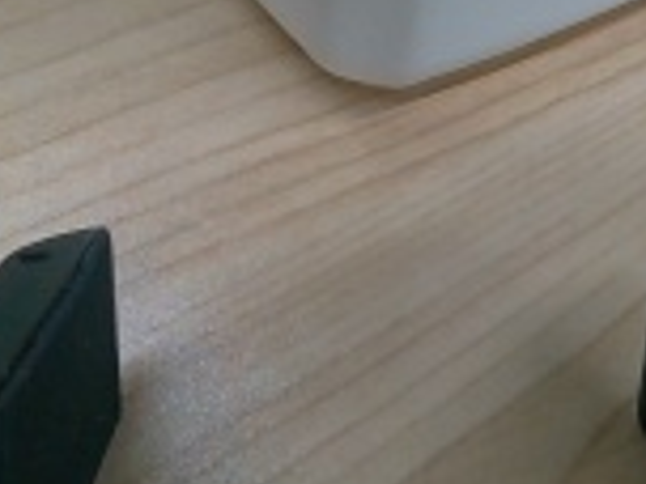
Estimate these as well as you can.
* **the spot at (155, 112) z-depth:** 0.128 m.
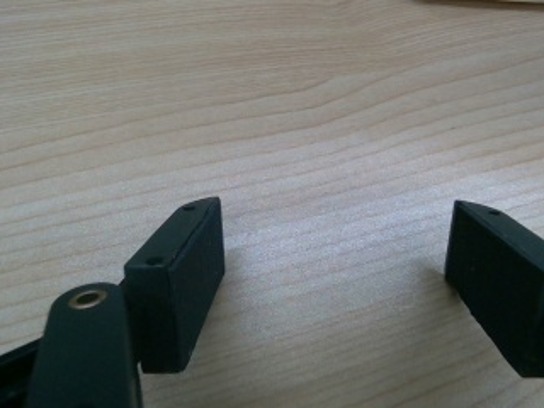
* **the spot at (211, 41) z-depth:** 0.159 m.
